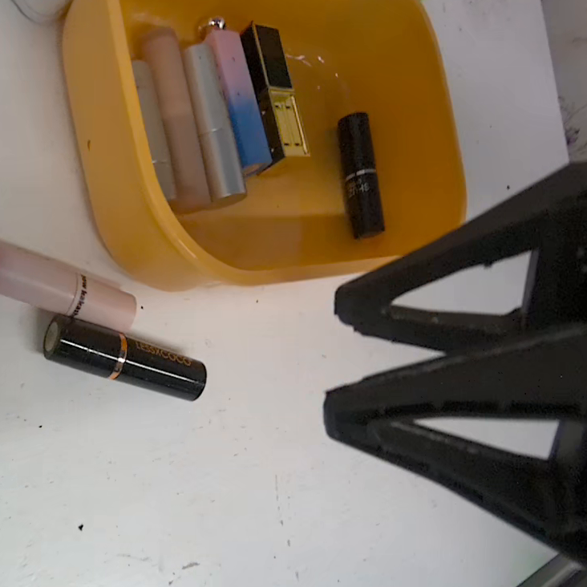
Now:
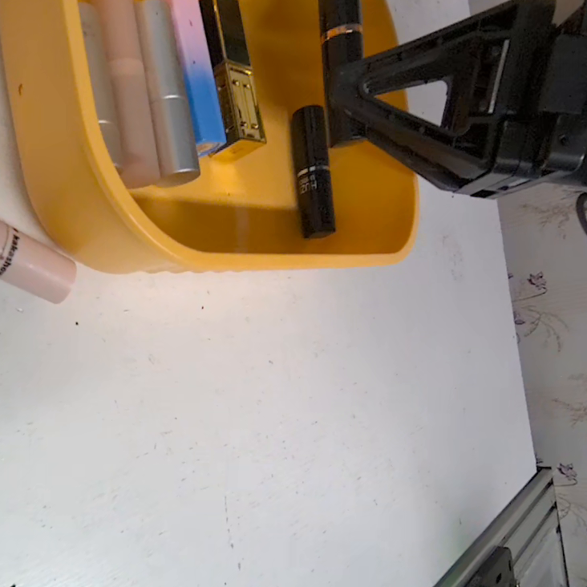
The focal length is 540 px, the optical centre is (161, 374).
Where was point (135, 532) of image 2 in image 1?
[189, 496]
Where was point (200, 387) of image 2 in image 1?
[254, 373]
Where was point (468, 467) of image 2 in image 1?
hidden
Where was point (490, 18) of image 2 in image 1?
moved
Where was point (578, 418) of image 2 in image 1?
out of view
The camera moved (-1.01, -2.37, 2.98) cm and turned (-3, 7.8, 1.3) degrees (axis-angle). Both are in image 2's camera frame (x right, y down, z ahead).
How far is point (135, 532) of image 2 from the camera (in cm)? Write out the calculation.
Same point in image 1: (189, 496)
Lens distortion: small, but non-square pixels can throw off triangulation
Depth by eye ~ 24.5 cm
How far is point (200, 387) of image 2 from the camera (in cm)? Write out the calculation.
Same point in image 1: (254, 373)
Lens distortion: small
Corrected for the turn = (254, 373) rotated by (3, -7.8, -1.3) degrees = (179, 344)
Shift in y = 344 - 387 = -43 px
Pixels from centre = 344 - 374 = -30 px
Depth = (focal length * move down - pixels from centre * move ahead) / shift = (540 * (-2.37) - (-30) * 2.98) / (-43) = (-1279.8 - (-89.4)) / (-43) = -1190.4 / (-43) = 27.7 cm
